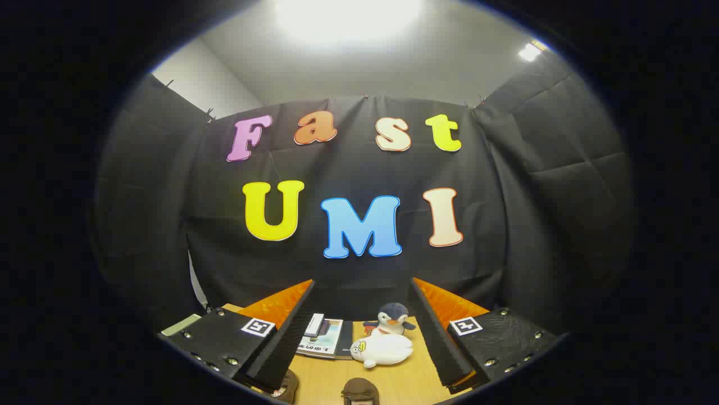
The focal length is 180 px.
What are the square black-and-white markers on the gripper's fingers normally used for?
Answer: Tracking position with a camera
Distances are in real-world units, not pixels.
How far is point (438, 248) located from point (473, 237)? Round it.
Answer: around 7 inches
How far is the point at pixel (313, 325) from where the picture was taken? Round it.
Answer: around 21 inches
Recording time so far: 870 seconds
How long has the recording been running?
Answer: The recording has been running for 870 seconds.
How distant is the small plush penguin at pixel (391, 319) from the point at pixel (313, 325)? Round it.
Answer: around 11 inches
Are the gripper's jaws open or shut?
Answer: Open
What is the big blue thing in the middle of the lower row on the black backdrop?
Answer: It is a blue letter M.
